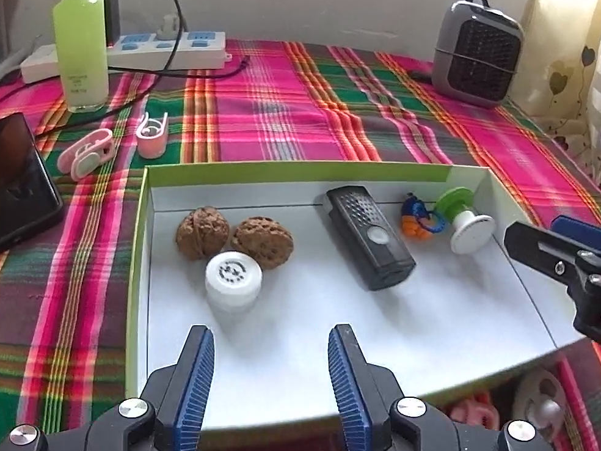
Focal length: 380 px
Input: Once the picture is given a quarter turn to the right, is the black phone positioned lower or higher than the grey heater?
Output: higher
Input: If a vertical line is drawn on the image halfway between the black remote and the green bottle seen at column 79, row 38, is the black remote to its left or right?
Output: right
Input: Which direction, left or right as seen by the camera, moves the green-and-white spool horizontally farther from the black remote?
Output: right
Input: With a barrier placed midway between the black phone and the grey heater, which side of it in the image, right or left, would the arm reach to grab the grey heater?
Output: right
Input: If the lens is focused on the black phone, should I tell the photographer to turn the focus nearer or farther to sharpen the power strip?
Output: farther
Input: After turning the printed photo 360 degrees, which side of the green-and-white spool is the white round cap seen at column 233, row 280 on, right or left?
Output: left
